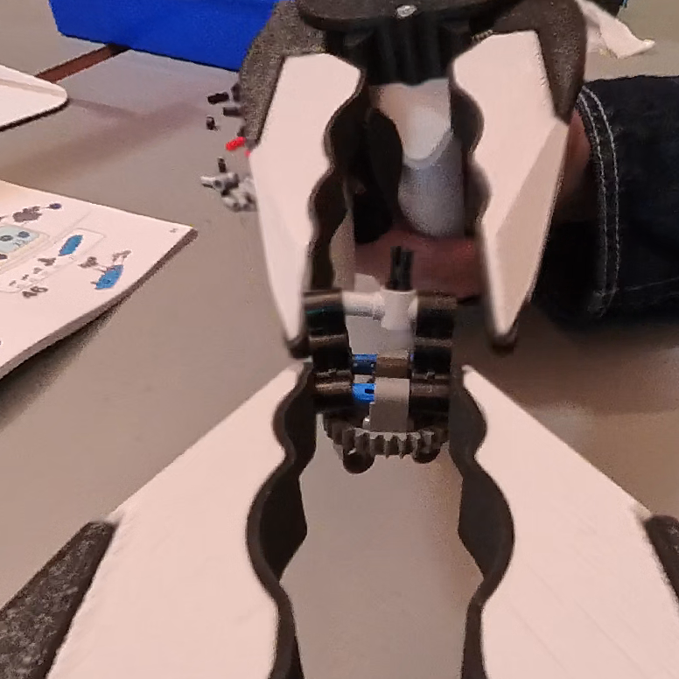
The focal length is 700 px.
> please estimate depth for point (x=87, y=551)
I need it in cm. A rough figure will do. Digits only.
9
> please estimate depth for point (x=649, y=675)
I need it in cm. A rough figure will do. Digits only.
7
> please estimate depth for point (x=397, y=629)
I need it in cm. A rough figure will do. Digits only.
21
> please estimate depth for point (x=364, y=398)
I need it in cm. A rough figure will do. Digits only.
15
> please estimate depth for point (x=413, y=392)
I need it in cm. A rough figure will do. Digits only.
14
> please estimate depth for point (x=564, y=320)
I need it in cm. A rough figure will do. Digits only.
34
